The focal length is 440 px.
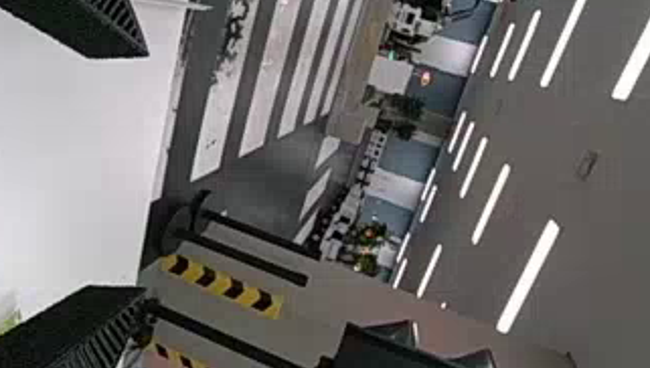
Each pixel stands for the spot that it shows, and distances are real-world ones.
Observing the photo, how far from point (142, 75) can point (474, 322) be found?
305.7cm

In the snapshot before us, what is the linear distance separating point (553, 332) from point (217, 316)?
8.231 feet

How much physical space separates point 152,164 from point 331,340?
84.21 inches

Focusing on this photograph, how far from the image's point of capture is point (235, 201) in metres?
3.731

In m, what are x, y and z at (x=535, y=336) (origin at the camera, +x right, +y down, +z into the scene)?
(1.706, 1.243, 3.671)

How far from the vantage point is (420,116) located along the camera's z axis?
48.984ft

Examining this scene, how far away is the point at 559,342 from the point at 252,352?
2536mm

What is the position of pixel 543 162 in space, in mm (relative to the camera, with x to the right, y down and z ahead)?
(2396, -237, 4924)

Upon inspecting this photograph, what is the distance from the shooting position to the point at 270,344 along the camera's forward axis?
2.674 m

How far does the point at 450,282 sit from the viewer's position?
7125 millimetres

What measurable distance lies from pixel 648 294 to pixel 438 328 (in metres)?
1.187

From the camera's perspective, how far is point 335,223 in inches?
409.88

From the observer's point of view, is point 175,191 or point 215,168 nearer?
point 175,191

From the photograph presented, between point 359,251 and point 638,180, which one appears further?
point 359,251

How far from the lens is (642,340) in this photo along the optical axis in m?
2.473

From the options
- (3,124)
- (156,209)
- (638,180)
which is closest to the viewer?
(3,124)

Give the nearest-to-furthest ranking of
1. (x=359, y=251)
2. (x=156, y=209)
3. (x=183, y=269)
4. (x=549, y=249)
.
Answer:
(x=156, y=209) → (x=183, y=269) → (x=549, y=249) → (x=359, y=251)

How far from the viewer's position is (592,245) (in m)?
3.320

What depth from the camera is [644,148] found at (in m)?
3.087

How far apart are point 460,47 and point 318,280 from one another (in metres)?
13.135

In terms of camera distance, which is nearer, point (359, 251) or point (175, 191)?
point (175, 191)

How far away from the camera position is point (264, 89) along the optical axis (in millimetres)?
3388

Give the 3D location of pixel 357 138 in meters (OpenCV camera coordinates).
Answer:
(0.498, -0.720, 6.921)
